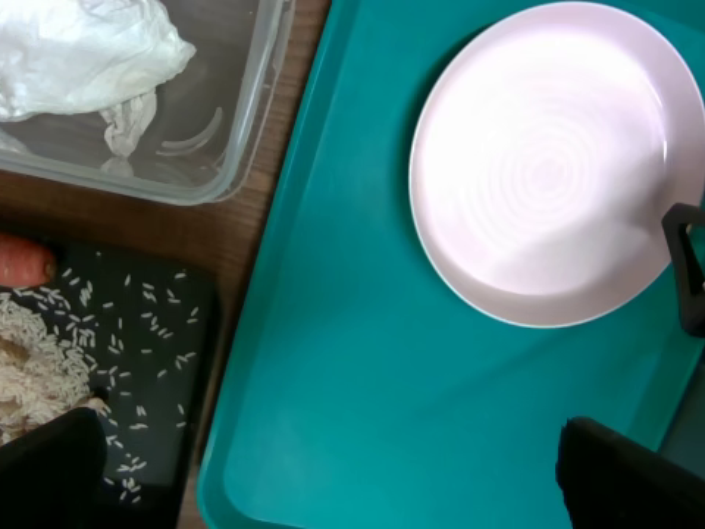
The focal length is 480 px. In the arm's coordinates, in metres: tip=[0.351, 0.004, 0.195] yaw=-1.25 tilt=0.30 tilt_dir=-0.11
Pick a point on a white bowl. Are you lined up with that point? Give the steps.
White bowl: pixel (561, 149)
Going straight down, the gripper lands at: (289, 262)
Error right in the picture ≈ 0.167 m
Error up in the picture ≈ 0.070 m
Picture right, in the arm's axes = (cos(yaw), sin(yaw)) = (cos(-1.25), sin(-1.25)) = (0.315, -0.949)
Picture up, in the arm's axes = (-sin(yaw), cos(yaw)) = (0.949, 0.315)
Move = error right × picture right + error up × picture up = 0.167 × (0.315, -0.949) + 0.070 × (0.949, 0.315) = (0.119, -0.136) m
New position = tip + move = (0.351, 0.004) + (0.119, -0.136) = (0.470, -0.132) m
Distance to move = √(0.119² + (-0.136)²) = 0.181 m
Lined up (within 0.02 m)? 0.181 ≥ 0.02, so no
